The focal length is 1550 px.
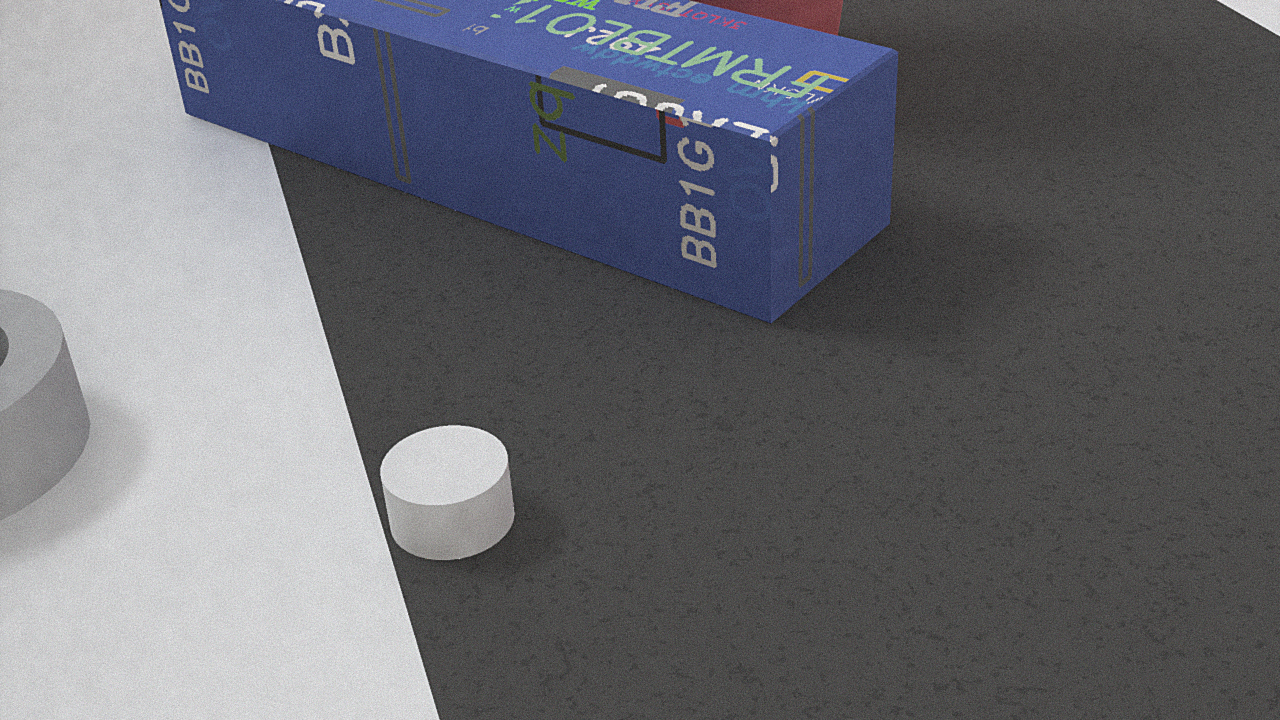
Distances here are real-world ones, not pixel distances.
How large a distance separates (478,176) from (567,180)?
0.025 metres

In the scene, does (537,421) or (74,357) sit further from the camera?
(74,357)

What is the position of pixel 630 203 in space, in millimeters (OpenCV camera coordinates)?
(-2, -30, 300)

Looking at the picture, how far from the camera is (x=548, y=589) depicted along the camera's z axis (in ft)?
0.776

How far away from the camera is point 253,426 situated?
0.275m

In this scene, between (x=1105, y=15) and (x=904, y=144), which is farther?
(x=1105, y=15)

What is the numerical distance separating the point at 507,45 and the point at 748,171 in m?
0.062

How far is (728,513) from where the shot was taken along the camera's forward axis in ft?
0.817

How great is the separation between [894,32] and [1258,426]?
0.175 m

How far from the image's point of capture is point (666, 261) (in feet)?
0.989

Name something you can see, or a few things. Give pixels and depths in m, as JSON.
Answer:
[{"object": "box", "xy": [576, 124], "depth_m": 0.298}]

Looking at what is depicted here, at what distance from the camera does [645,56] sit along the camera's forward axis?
0.301 metres

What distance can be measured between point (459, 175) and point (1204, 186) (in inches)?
6.19

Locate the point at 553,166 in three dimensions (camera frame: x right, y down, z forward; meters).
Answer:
(-0.017, -0.038, 0.308)

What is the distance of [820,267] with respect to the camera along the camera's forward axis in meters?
0.301

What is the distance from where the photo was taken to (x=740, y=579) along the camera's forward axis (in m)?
0.236

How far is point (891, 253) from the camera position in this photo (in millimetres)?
312

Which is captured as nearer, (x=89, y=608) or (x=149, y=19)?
(x=89, y=608)
